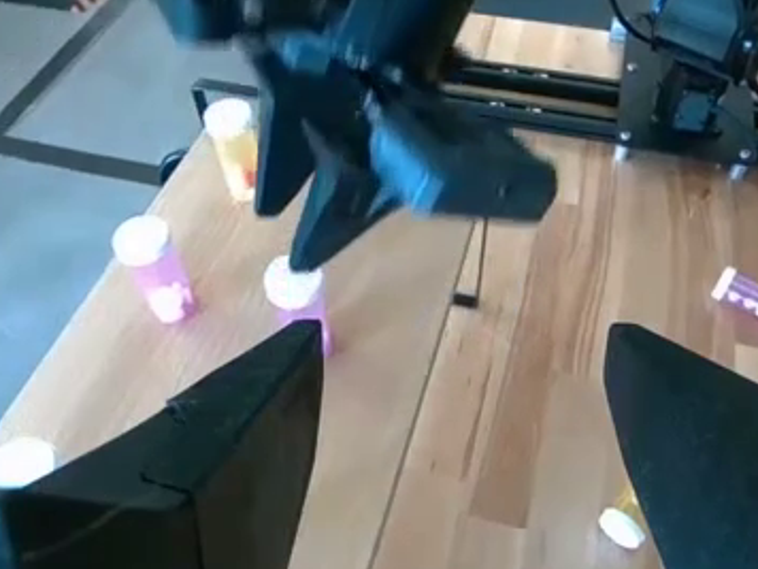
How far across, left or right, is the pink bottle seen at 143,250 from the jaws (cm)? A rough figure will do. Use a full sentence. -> The horizontal offset in the image from the tool tip to the pink bottle seen at 143,250 is 14 cm to the left.
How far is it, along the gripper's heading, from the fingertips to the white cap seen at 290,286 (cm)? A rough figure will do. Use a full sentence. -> Moving straight along its axis, the tool tip reaches the level of the white cap seen at 290,286 after 19 cm.
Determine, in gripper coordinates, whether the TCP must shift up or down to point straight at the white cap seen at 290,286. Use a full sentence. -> For pointing at the white cap seen at 290,286, the required vertical shift in the gripper frame is down.
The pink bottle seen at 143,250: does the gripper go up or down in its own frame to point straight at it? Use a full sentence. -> To aim directly at the pink bottle seen at 143,250, the end effector must shift, in its own frame, down.
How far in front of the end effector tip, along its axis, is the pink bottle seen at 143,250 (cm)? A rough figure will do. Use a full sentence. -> Along the gripper's pointing direction, the pink bottle seen at 143,250 lies ahead of the fingertips by 21 cm.
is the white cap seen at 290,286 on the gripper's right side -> No.
